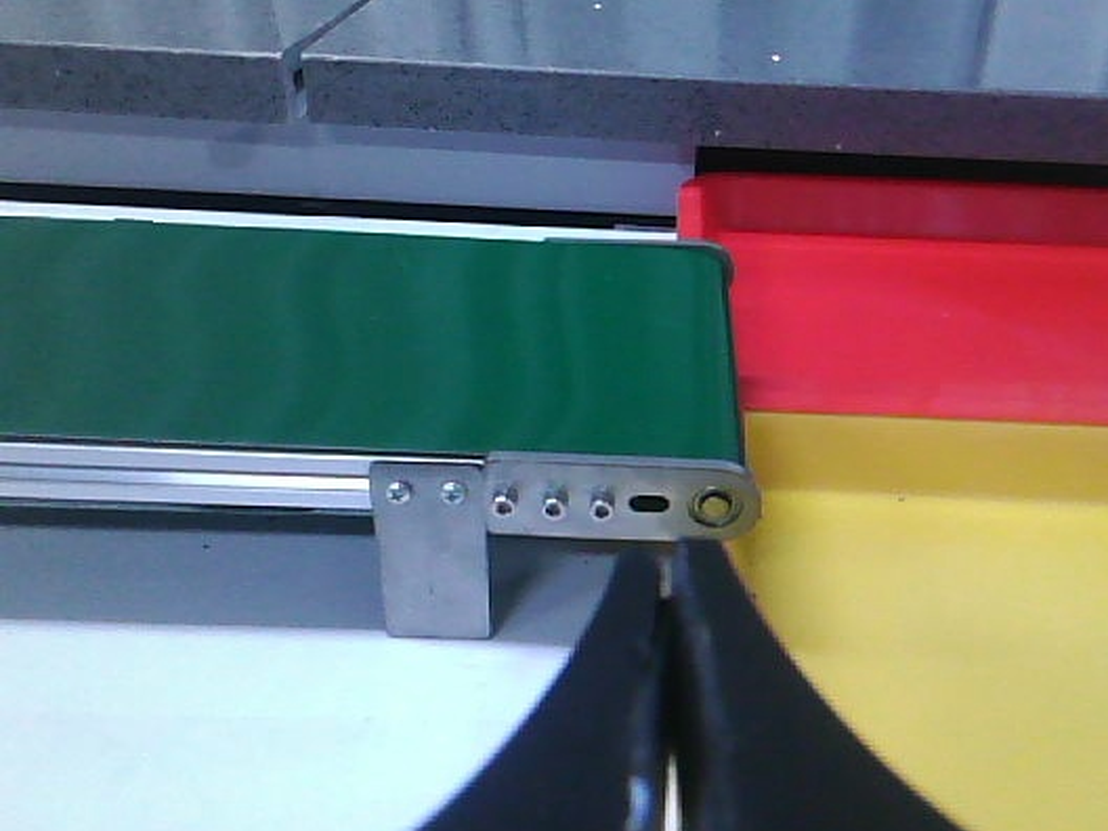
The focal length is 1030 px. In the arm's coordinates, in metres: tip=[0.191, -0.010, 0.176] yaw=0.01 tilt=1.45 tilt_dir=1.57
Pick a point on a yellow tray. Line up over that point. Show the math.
Yellow tray: pixel (1050, 641)
Where the gripper would land: below the picture
Error right in the picture: about 0.123 m
Error up in the picture: about 0.166 m
Picture right, in the arm's axes = (cos(yaw), sin(yaw)) = (cos(0.01), sin(0.01)) = (1.000, 0.010)
Picture up, in the arm's axes = (-sin(yaw), cos(yaw)) = (-0.010, 1.000)
Move = error right * picture right + error up * picture up = 0.123 * (1.000, 0.010) + 0.166 * (-0.010, 1.000) = (0.121, 0.167) m
Goal = tip + move = (0.191, -0.010) + (0.121, 0.167) = (0.312, 0.157) m
Length of the move = sqrt(0.121^2 + 0.167^2) = 0.206 m
Already lined up (within 0.02 m)? 0.206 >= 0.02, so no
